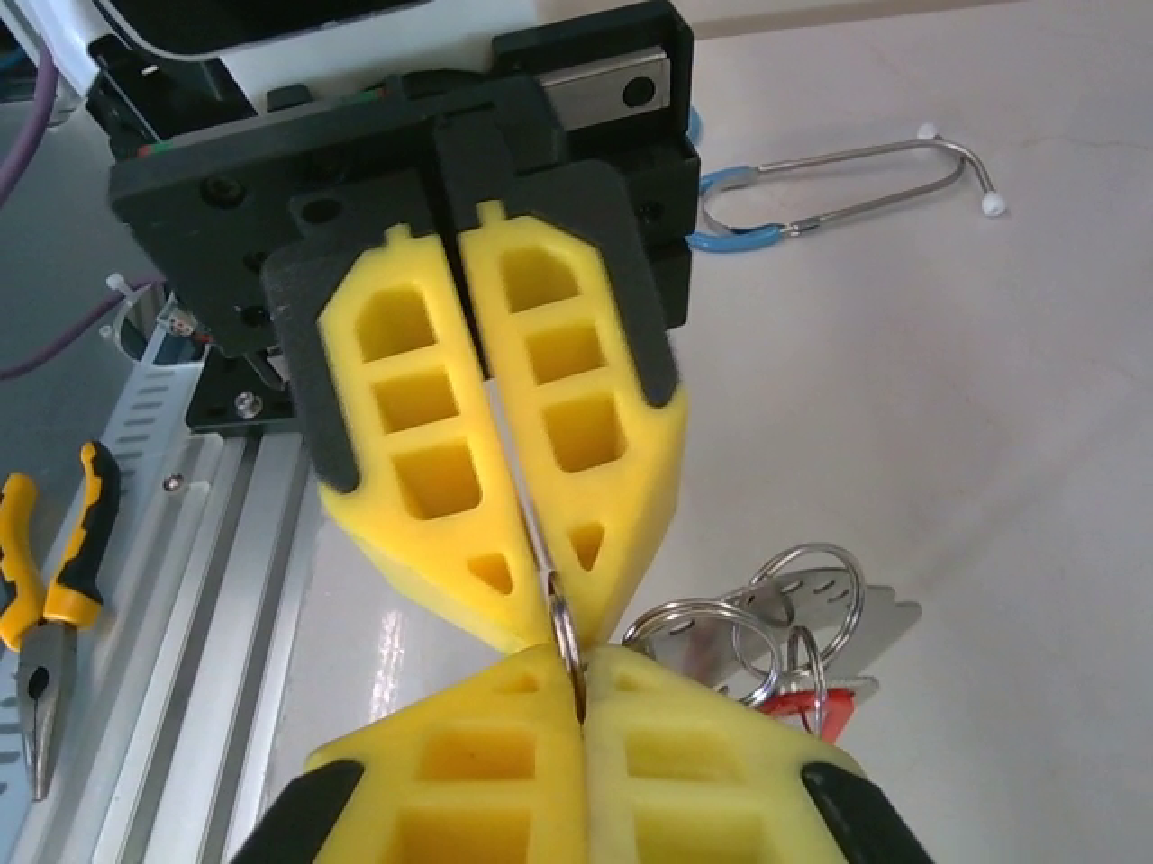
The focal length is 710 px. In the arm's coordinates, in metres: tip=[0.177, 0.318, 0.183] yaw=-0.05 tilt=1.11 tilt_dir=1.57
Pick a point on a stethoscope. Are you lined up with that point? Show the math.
Stethoscope: pixel (730, 238)
Spot straight below the gripper: (624, 847)
Gap right in the image ~ 0.068 m
Gap up in the image ~ 0.296 m
Image right, in the arm's axes = (cos(yaw), sin(yaw)) = (cos(-0.05), sin(-0.05)) = (0.999, -0.050)
Image up, in the arm's axes = (-sin(yaw), cos(yaw)) = (0.050, 0.999)
Move = gap right * image right + gap up * image up = 0.068 * (0.999, -0.050) + 0.296 * (0.050, 0.999) = (0.083, 0.292) m
Goal = tip + move = (0.177, 0.318) + (0.083, 0.292) = (0.260, 0.610) m
Length of the move = sqrt(0.083**2 + 0.292**2) = 0.304 m
Lined up (within 0.02 m)? 0.304 >= 0.02, so no
